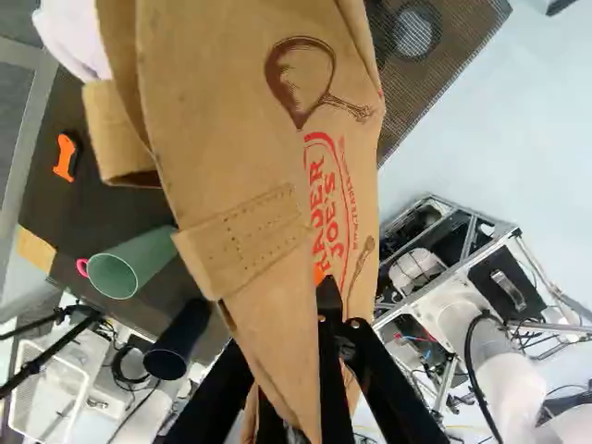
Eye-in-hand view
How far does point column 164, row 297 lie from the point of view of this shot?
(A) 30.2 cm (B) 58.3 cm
(B) 58.3 cm
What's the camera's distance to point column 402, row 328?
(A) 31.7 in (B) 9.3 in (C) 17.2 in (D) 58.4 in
(A) 31.7 in
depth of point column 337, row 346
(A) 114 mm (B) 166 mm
(A) 114 mm
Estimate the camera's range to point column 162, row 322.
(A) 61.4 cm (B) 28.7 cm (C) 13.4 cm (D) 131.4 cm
(A) 61.4 cm
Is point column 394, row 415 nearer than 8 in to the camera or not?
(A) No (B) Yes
(B) Yes
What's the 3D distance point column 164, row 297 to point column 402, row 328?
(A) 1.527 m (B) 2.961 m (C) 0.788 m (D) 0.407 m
(C) 0.788 m
